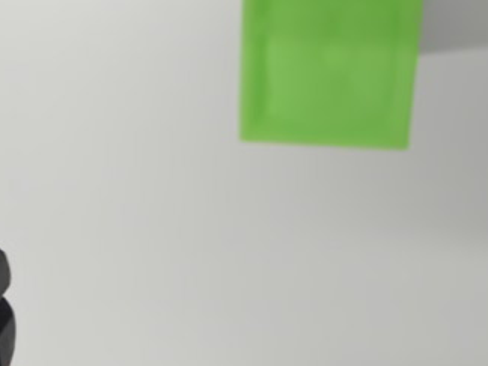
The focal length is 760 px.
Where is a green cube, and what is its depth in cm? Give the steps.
Location: (333, 17)
Endpoints: (243, 41), (418, 52)
Size in pixels = √((418 − 243)² + (52 − 41)²) = 175 px
Physical size ≈ 5.3 cm
Distance from the camera = focal length × physical size ÷ size in pixels = 760 × 5.3 ÷ 175 = 23.0 cm
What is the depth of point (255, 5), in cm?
22.4
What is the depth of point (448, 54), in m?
0.338
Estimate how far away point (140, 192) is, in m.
0.358
